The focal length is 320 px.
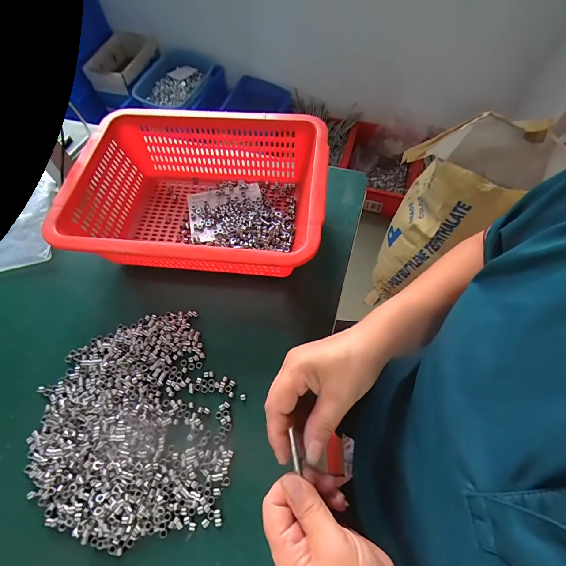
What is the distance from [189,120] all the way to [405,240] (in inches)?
32.39

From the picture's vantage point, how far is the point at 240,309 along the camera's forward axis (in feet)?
1.32

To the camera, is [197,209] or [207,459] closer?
[207,459]

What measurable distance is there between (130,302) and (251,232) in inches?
7.15

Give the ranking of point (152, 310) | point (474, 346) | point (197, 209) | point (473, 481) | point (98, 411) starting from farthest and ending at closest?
point (197, 209)
point (152, 310)
point (98, 411)
point (474, 346)
point (473, 481)

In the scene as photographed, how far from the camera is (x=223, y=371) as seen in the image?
36.7 centimetres

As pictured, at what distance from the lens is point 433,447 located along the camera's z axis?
0.717 ft

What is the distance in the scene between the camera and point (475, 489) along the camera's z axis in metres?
0.18

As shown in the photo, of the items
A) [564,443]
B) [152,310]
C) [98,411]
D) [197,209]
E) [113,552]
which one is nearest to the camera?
[564,443]

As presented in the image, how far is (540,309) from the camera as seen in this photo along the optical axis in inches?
7.46

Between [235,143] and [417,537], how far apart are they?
0.47 m

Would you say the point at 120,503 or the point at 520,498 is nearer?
the point at 520,498

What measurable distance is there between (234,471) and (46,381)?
243mm

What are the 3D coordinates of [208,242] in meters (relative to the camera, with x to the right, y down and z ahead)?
(-0.104, -0.057, 0.449)

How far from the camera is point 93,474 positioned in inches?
12.58

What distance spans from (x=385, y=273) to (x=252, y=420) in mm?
965

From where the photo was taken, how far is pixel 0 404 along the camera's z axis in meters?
0.37

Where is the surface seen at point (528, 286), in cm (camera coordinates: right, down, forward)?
(15.8, 0.2, 20.7)

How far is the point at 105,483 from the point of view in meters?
0.32

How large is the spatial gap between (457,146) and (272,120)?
0.66 metres

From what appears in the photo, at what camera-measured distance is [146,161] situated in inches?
19.42

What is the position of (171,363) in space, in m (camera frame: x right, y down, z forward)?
(-0.128, 0.093, 0.371)

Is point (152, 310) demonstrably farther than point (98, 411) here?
Yes
